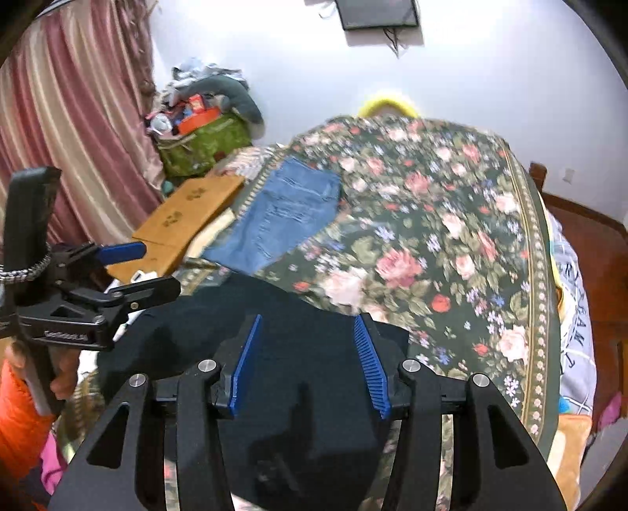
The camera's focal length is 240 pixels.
Could you figure out which of point (408, 382) and point (143, 205) is farther away?
Point (143, 205)
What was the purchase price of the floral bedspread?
The price of the bedspread cannot be determined from the photo.
What's the distance from my viewpoint to the green bag at (204, 146)?
130.2 cm
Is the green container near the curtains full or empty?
Full and heaped.
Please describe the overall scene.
The photo shows a bedroom with a bed under a dark green floral cover, on which a black cloth and a blue denim garment lie. Striped curtains hang at the left near a heaped green container, and a pale wall stands behind the bed. Black gripper jaws with blue pads occupy the foreground, and another gripper device is visible at the left.
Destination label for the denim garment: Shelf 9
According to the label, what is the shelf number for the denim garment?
Shelf 9.
What's the depth of point (212, 383) in this frame?
6.9 cm
From this vantage point, how far off is point (174, 139)?
129.0 cm
